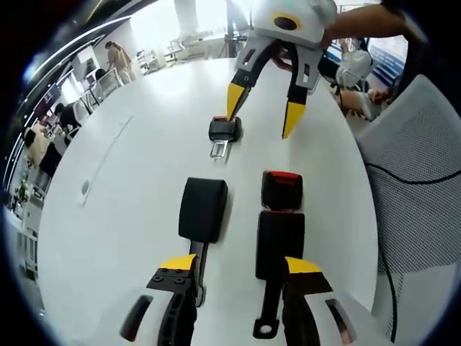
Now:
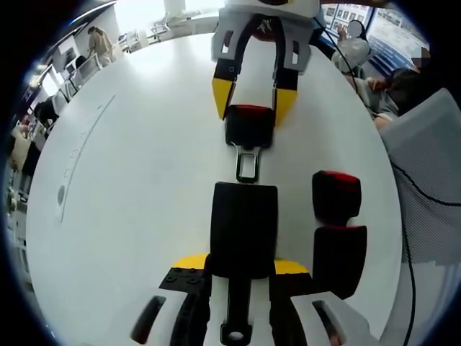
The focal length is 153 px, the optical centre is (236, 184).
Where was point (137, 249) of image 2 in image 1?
[140, 220]
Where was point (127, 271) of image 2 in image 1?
[130, 235]
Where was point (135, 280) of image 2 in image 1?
[134, 241]
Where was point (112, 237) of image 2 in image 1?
[125, 213]
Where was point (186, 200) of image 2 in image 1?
[175, 191]
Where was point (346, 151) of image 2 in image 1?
[306, 160]
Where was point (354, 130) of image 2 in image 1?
[322, 141]
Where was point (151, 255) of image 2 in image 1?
[148, 224]
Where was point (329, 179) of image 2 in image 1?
[268, 178]
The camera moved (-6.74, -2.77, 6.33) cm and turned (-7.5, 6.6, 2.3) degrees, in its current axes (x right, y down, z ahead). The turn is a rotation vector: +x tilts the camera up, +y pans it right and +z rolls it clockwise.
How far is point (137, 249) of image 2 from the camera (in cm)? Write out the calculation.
Match in image 1: (140, 220)
Lens distortion: too large to triangulate
Estimated depth ≈ 11.9 cm
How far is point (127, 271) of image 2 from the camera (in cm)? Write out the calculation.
Match in image 1: (130, 235)
Lens distortion: too large to triangulate
Estimated depth ≈ 10.8 cm
